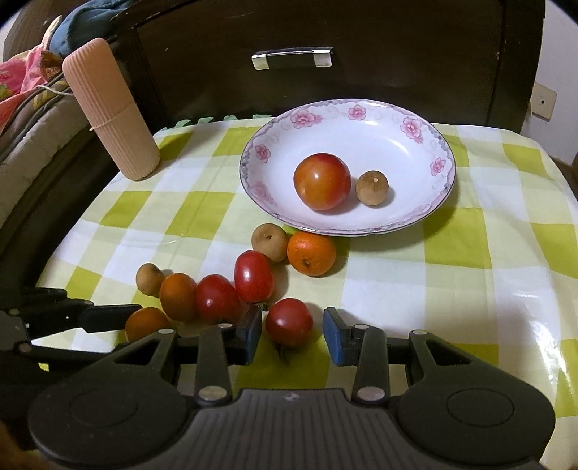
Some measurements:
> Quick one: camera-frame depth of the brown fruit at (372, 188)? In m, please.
Looks like 0.191m.
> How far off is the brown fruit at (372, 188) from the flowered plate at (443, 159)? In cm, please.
My estimate is 7.5cm.
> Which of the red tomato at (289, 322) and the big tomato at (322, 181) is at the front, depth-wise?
The red tomato, it seems.
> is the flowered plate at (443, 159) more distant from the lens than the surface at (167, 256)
No
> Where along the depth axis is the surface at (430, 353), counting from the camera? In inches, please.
That's 2.8in.
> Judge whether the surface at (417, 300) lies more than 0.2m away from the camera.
No
